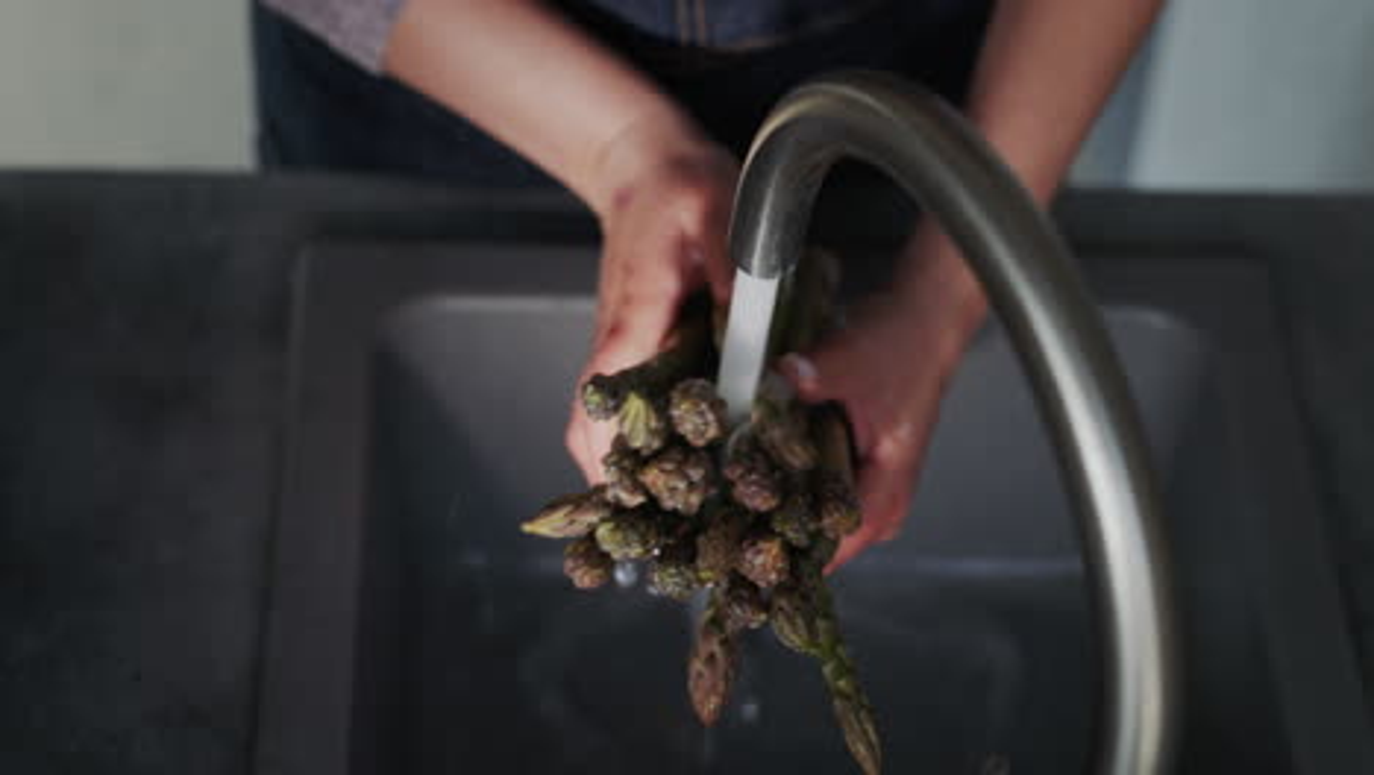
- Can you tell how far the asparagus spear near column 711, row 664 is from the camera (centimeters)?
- approx. 80.9 cm
